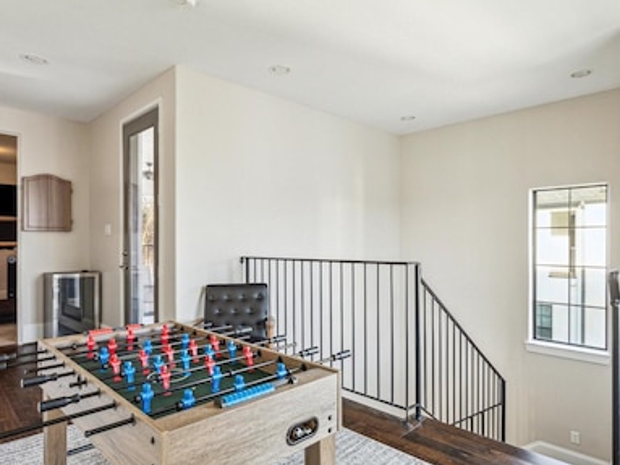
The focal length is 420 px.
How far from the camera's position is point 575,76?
385cm

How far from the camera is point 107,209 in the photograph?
485cm

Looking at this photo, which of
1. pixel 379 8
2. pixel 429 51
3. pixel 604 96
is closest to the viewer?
pixel 379 8

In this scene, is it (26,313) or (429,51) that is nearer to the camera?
(429,51)

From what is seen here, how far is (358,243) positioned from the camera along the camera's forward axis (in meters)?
5.27

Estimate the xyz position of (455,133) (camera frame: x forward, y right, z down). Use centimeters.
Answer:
(531, 182, -122)

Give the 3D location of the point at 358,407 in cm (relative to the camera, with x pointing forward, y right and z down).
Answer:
(304, 36, 131)

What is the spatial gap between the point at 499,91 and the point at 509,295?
7.16ft

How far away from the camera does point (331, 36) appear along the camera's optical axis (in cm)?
317

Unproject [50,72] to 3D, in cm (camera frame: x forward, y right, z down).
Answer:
(381, -231, -142)

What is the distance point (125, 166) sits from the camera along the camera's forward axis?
455 cm

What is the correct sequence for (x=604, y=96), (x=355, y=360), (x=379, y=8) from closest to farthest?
(x=379, y=8) → (x=604, y=96) → (x=355, y=360)

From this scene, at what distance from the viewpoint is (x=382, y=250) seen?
5589 mm

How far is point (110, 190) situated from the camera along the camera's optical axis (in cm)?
479

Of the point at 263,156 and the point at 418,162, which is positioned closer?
the point at 263,156

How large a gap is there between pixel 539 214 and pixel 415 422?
299cm

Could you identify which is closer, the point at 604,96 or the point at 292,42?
the point at 292,42

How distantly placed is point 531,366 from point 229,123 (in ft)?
13.3

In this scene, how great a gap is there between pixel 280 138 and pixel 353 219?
4.65 feet

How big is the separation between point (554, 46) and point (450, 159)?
2.11 meters

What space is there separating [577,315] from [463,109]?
2519mm

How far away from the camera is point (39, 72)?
3.82 metres

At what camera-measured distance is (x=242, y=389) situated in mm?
1172
